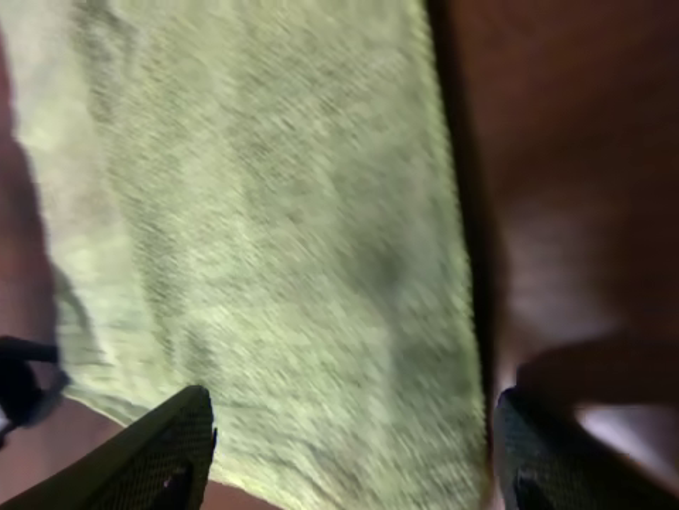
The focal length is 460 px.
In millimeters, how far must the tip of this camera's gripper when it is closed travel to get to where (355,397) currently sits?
20

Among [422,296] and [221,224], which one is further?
[221,224]

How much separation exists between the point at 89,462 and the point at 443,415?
67mm

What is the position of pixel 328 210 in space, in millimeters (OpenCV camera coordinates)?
(-2, -11, 111)

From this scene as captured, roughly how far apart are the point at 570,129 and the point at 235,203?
0.305 ft

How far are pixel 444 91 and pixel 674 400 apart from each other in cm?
6.7

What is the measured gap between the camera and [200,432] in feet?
0.309

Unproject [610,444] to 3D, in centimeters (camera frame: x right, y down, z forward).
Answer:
(4.8, 3.3, 7.9)

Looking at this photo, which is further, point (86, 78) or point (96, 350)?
point (96, 350)

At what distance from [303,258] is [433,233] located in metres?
0.040

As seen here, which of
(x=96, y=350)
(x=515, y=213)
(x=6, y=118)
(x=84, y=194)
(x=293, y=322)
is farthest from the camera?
(x=6, y=118)

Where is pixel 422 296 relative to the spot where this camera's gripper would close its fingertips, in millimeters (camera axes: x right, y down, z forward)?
(15, -26, 2)

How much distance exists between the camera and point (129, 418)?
9.15 inches

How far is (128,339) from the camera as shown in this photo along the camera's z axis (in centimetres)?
21.5

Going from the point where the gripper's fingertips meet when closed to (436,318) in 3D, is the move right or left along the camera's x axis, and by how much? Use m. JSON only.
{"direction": "right", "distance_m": 0.018}

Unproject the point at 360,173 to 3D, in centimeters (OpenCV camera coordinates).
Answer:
(0.5, -1.8, 10.2)

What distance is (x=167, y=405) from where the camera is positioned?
3.33 inches

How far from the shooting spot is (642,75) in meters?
0.066

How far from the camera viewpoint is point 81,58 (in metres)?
0.201

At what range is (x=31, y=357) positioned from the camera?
302 millimetres

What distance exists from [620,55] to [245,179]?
94 mm

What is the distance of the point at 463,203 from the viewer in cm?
9.1

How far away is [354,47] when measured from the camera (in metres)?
0.096

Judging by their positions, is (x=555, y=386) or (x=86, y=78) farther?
(x=86, y=78)

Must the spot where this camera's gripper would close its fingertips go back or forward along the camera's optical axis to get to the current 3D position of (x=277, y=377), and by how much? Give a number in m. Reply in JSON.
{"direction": "forward", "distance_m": 0.045}

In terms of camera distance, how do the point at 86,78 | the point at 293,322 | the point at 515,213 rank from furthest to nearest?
the point at 86,78 > the point at 293,322 > the point at 515,213

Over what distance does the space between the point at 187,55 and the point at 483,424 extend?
13.2cm
